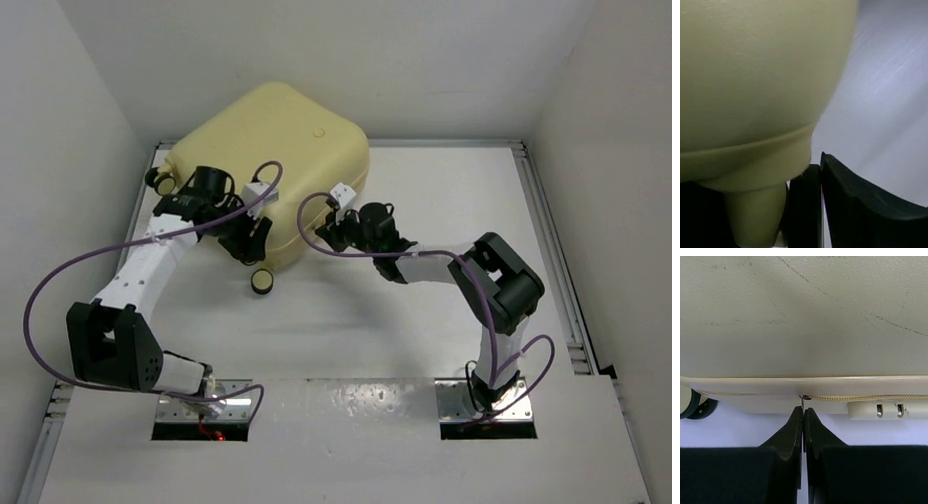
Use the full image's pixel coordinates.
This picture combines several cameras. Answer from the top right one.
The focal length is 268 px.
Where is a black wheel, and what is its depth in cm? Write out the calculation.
Pixel: (806, 225)
Edge pixels: (786, 225), (822, 224)
Apparent size = sqrt((822 - 786)**2 + (225 - 224)**2) = 36 px
True size ~ 1.5 cm
Depth = focal length * true size / apparent size = 268 * 1.5 / 36 = 11.2 cm
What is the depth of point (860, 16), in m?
0.277
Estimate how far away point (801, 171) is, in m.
0.096
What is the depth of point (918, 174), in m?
0.332
